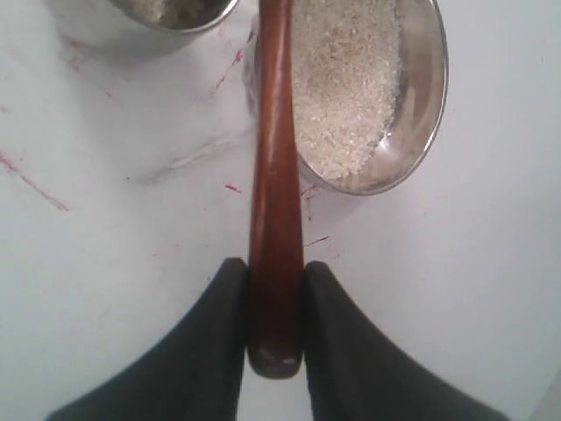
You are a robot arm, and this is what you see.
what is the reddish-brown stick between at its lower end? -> its lower end is between the two dark gripper fingers.
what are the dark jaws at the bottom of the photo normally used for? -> gripping and holding things
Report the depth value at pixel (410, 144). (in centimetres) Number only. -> 28.9
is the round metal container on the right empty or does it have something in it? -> it has some pale, grainy stuff in it.
